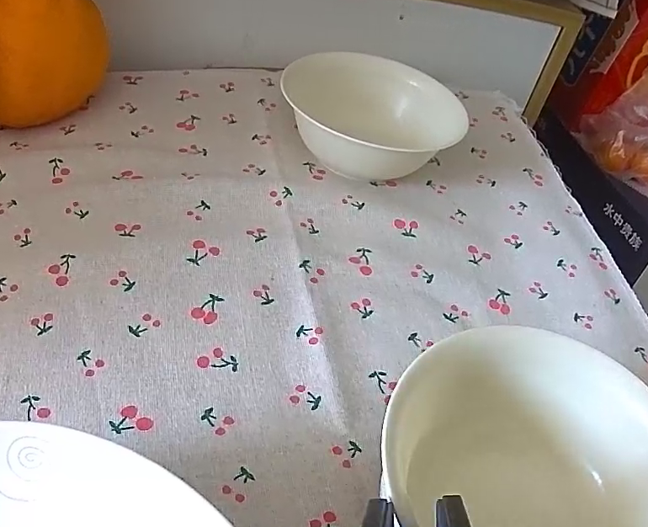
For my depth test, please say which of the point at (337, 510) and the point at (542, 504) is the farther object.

point at (337, 510)

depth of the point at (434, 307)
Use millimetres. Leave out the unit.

315

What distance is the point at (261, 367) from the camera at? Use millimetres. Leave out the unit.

269

